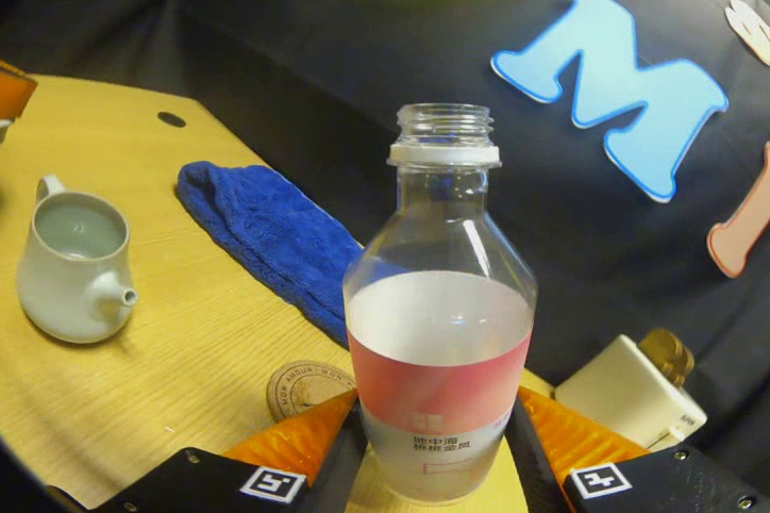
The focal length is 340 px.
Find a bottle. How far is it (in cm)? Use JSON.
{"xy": [437, 287], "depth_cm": 8.0}
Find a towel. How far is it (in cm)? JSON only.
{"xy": [277, 232], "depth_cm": 29.4}
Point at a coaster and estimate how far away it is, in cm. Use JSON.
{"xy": [305, 383], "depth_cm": 19.0}
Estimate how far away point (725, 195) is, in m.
0.40
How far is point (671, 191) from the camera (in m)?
0.42
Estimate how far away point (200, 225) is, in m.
0.27
